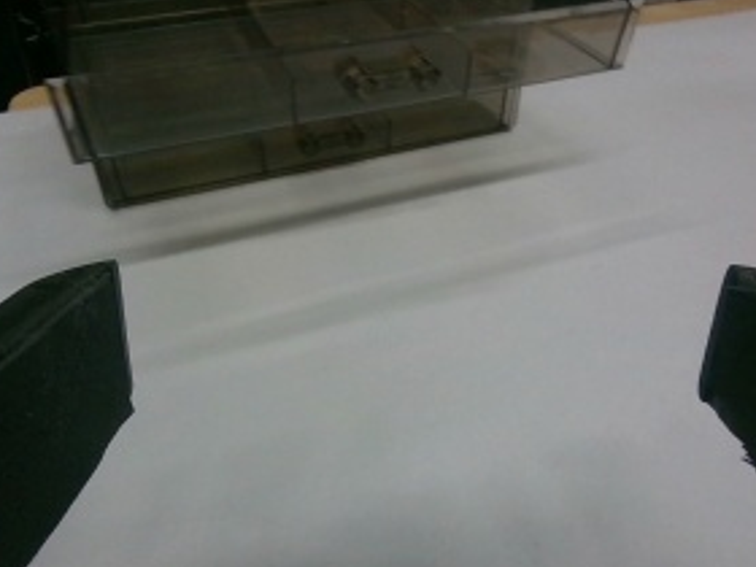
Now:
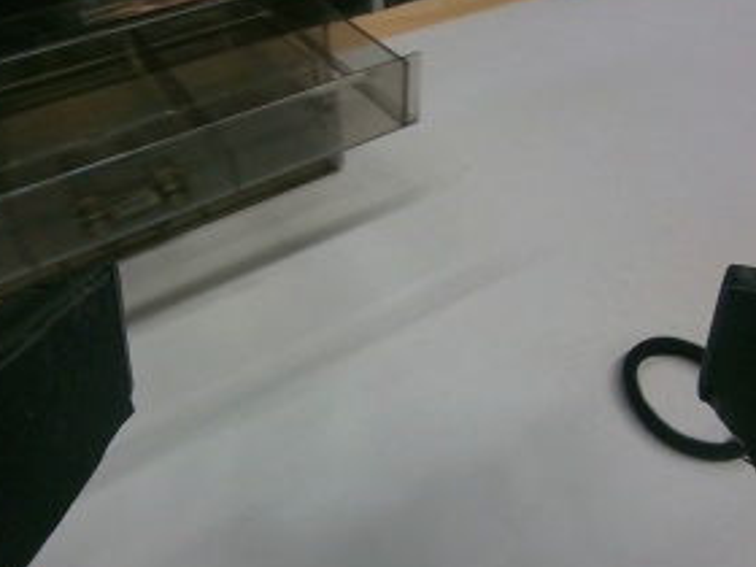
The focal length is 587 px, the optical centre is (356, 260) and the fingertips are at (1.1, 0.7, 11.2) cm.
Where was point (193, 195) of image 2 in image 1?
[439, 82]
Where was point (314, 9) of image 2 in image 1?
out of view
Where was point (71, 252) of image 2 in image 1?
[329, 115]
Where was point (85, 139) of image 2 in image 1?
[338, 35]
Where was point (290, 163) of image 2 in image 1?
[505, 83]
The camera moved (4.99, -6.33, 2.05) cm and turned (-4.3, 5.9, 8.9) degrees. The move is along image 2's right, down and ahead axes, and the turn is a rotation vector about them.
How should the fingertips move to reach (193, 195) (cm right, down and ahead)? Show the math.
Same point in image 1: (439, 82)
Lens distortion: small
Without the rotation = (439, 82) rotated by (4.3, -5.9, -8.9) degrees = (347, 28)
Disparity in y = 28 - 195 = -167 px
Pixels from centre = 28 - 260 = -232 px
Depth = (focal length * move down - pixels from centre * move ahead) / disparity = (587 * (-6.33) - (-232) * 2.05) / (-167) = (-3715.71 - (-475.6)) / (-167) = -3240.11 / (-167) = 19.4 cm
Right of the camera = (x - centre x) * depth / focal length = (193 - 356) * 19.4 / 587 = -5.4 cm
Down from the camera = (y - centre y) * depth / focal length = (195 - 260) * 19.4 / 587 = -2.1 cm
Offset = (right, down, depth) - fingertips = (-5.4, -2.1, 19.4) - (1.1, 0.7, 11.2) = (-6.5, -2.8, 8.2) cm
Between the fingers? no
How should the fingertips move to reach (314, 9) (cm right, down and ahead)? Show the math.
Same point in image 1: out of view, so can't triangulate
Depth by eye ≈ 26.5 cm
Right of the camera = (x - centre x) * depth / focal length = (314 - 356) * 26.5 / 587 = -1.9 cm
Down from the camera = (y - centre y) * depth / focal length = (9 - 260) * 26.5 / 587 = -11.3 cm
Offset = (right, down, depth) - fingertips = (-1.9, -11.3, 26.5) - (1.1, 0.7, 11.2) = (-3.0, -12.0, 15.3) cm
Between the fingers? no
